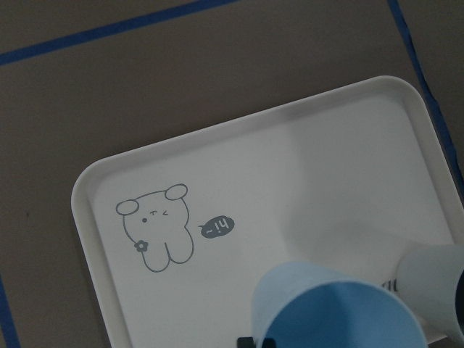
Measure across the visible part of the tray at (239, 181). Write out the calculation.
True size ≈ 31.2 cm
Edges: (91, 276), (449, 169)
Size in the image = √((449 − 91)² + (276 − 169)²) = 374 px
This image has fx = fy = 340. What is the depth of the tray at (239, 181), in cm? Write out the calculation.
Distance from the camera = focal length × true size ÷ size in the image = 340 × 31.2 ÷ 374 = 28.4 cm
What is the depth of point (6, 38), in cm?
28.6
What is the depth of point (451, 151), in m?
0.306
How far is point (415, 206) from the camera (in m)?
0.296
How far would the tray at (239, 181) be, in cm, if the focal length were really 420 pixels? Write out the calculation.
Distance from the camera = focal length × true size ÷ size in the image = 420 × 31.2 ÷ 374 = 35.0 cm
